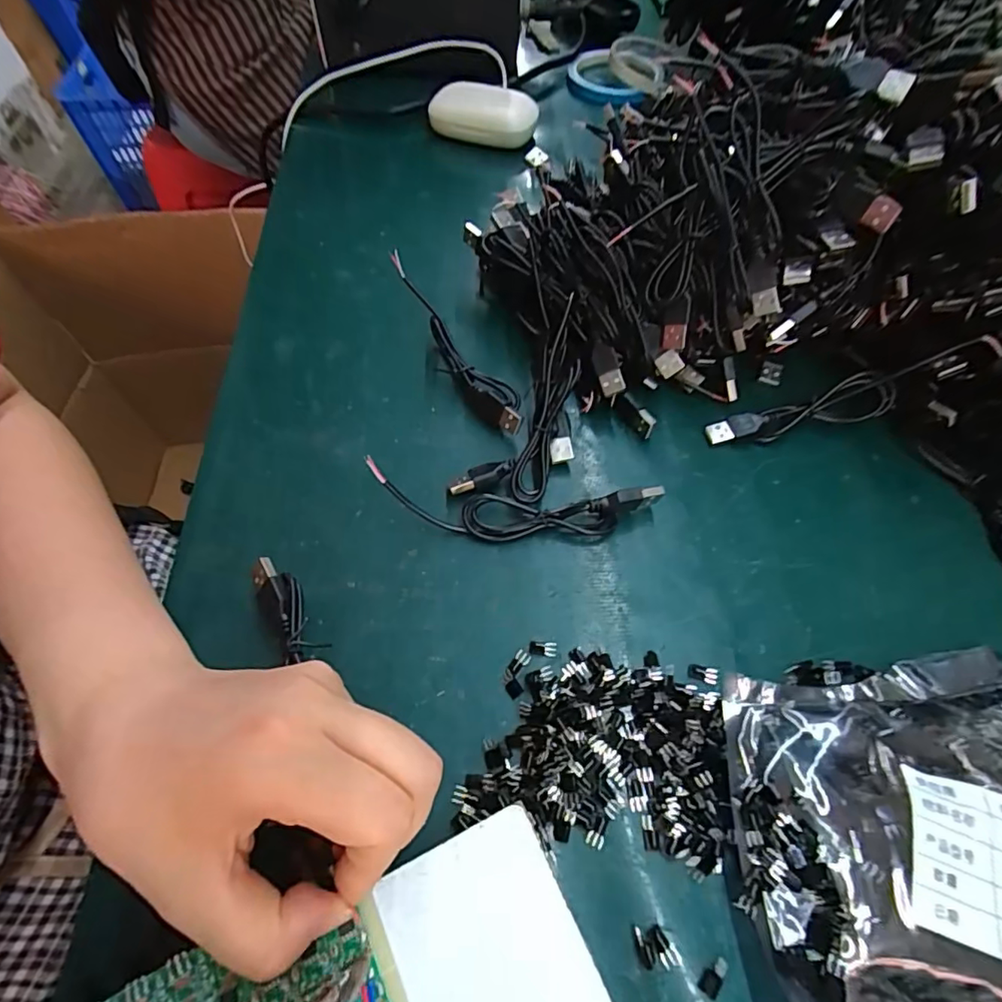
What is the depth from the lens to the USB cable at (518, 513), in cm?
28.5
